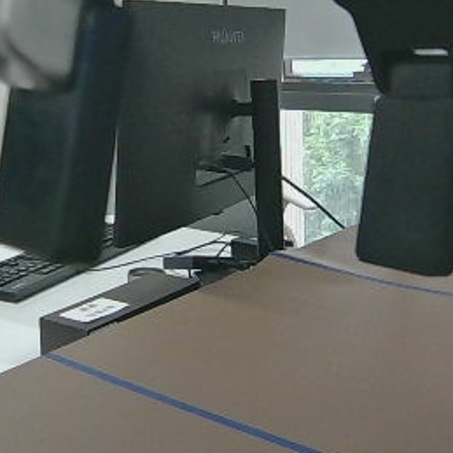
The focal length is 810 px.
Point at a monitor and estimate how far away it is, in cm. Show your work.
Position in the image: (189, 121)
Edges: (197, 220), (201, 4)
Apparent size = sqrt((201 - 197)^2 + (220 - 4)^2) = 216 px
Actual size ≈ 31.7 cm
Distance from the camera = focal length * actual size / apparent size = 810 * 31.7 / 216 = 118.9 cm
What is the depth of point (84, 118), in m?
0.16
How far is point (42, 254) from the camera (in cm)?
16.9
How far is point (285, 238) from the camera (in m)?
1.24
